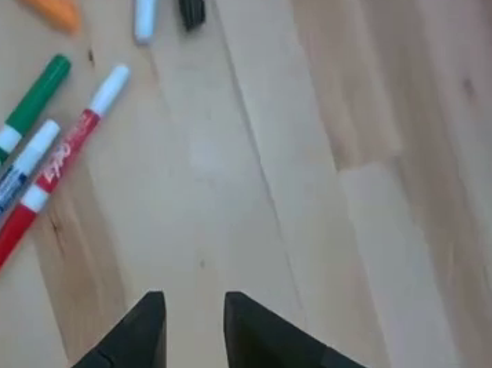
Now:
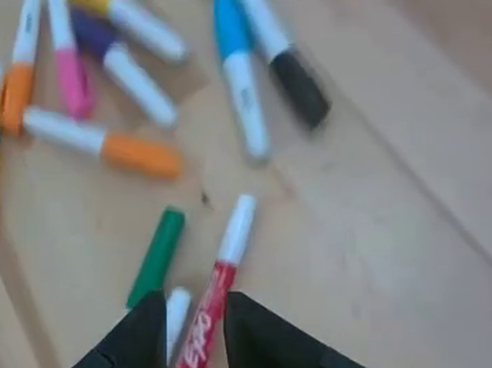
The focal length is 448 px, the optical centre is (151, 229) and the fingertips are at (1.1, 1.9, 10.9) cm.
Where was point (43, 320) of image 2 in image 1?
out of view
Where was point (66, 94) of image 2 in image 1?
out of view
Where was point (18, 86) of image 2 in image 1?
out of view
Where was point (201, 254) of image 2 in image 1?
[75, 98]
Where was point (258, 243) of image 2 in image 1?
[121, 106]
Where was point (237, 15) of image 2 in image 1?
out of view
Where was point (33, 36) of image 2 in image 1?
out of view
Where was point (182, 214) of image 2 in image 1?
[69, 63]
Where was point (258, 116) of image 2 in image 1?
[151, 5]
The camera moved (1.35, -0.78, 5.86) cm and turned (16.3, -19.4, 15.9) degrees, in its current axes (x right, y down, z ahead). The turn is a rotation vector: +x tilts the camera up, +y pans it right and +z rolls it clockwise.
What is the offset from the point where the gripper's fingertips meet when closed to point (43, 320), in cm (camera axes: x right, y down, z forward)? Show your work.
In image 1: out of view, so can't triangulate
Depth: about 19.9 cm
Right of the camera = (x - centre x) * depth / focal length = (43 - 151) * 19.9 / 448 = -4.8 cm
Down from the camera = (y - centre y) * depth / focal length = (320 - 229) * 19.9 / 448 = 4.0 cm
Offset = (right, down, depth) - fingertips = (-4.8, 4.0, 19.9) - (1.1, 1.9, 10.9) = (-5.9, 2.1, 9.0) cm
If I closed now, would that point be between the fingertips? no
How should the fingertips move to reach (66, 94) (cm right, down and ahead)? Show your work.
In image 1: out of view, so can't triangulate
Depth: about 21.9 cm
Right of the camera = (x - centre x) * depth / focal length = (66 - 151) * 21.9 / 448 = -4.2 cm
Down from the camera = (y - centre y) * depth / focal length = (94 - 229) * 21.9 / 448 = -6.6 cm
Offset = (right, down, depth) - fingertips = (-4.2, -6.6, 21.9) - (1.1, 1.9, 10.9) = (-5.3, -8.5, 11.0) cm
If I closed now, would that point be between the fingertips? no
